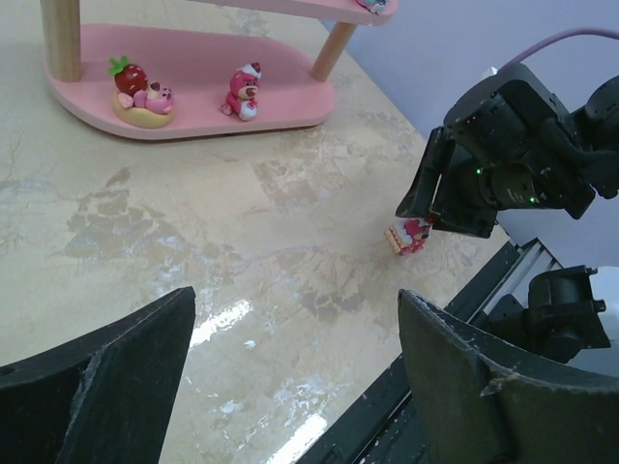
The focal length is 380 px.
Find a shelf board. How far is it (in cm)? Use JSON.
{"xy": [293, 101], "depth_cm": 55.0}
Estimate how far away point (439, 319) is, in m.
0.11
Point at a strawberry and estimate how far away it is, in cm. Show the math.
Pixel: (130, 76)
Edges: (115, 82), (139, 67)
Apparent size = √((139 - 115)² + (82 - 67)²) = 28 px
Actual size ≈ 2.8 cm
Depth = focal length × actual size / apparent size = 380 × 2.8 / 28 = 38.0 cm
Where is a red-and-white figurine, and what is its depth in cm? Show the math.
Pixel: (242, 103)
Edges: (237, 114), (255, 62)
Apparent size = √((255 - 237)² + (114 - 62)²) = 55 px
Actual size ≈ 6.4 cm
Depth = focal length × actual size / apparent size = 380 × 6.4 / 55 = 44.2 cm
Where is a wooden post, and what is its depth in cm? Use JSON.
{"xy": [56, 41], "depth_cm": 35.8}
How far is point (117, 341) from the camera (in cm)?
9.1
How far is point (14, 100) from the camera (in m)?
0.39
